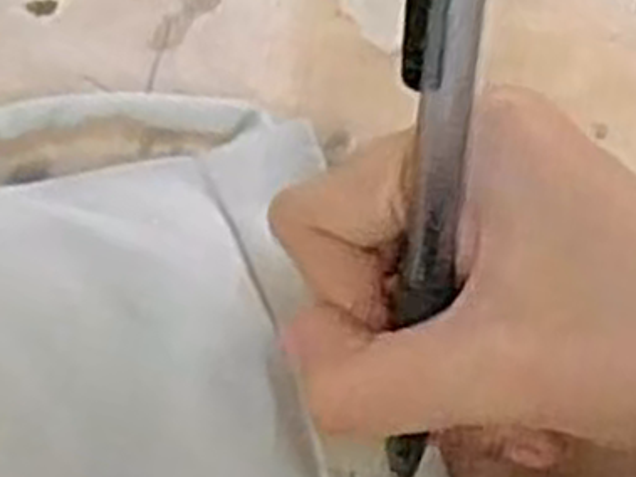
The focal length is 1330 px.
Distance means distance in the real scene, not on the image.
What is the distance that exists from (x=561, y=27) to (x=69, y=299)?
0.168 meters

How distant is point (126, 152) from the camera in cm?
32.7

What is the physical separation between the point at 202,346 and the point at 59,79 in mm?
96

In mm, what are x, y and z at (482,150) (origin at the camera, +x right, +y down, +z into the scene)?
(31, -16, 250)

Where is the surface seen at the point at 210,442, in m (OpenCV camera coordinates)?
(-0.022, 0.042, 0.270)

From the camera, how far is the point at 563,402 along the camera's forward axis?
24.8cm

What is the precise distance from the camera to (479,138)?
0.250 meters

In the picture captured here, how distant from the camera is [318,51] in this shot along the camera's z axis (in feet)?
1.161

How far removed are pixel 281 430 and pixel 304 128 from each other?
0.082 metres

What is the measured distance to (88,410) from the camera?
0.861 ft

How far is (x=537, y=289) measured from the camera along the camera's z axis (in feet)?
0.814

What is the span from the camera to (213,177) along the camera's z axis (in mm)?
318

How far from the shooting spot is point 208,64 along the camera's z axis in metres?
0.347

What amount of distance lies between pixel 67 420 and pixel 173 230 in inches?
2.14

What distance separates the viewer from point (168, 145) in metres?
0.326

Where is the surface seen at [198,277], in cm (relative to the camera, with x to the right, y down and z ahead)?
(-2.6, 0.9, 28.8)
